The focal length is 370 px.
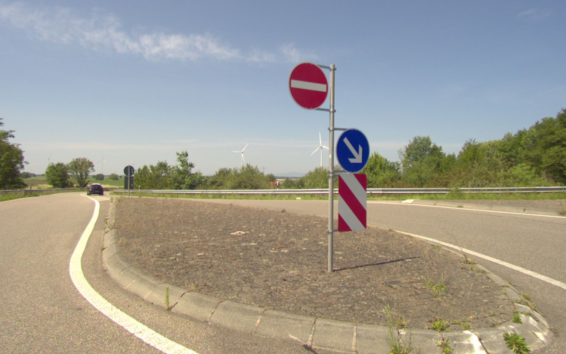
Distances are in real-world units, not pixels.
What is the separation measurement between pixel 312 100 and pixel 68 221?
9841 millimetres

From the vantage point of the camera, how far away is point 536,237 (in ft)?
25.4

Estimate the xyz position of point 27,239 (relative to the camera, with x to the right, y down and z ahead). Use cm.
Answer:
(-563, 134, 797)

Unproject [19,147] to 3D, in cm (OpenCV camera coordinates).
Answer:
(-3629, -398, 4923)

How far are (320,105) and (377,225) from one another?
5624 mm

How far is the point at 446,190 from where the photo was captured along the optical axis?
21521mm

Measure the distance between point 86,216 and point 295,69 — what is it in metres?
10.9

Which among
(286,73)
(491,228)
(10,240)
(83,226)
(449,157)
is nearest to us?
(286,73)

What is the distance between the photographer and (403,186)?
27.0 metres

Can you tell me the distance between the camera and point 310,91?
461 centimetres

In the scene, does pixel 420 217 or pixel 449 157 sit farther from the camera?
pixel 449 157

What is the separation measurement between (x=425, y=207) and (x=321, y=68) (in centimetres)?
1034

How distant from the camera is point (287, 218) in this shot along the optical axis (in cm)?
988

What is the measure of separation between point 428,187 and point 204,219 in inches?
744

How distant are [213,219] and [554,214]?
10.0 m

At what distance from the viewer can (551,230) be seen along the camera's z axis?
8.74m

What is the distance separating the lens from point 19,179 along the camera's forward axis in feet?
170

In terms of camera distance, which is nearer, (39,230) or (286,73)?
(286,73)

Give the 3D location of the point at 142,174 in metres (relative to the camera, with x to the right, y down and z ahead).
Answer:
(-21.91, -0.30, 56.78)

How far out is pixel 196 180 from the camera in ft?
142

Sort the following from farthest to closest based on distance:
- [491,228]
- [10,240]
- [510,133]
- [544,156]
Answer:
[510,133]
[544,156]
[491,228]
[10,240]

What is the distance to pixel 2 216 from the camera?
508 inches

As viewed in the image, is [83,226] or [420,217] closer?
[83,226]
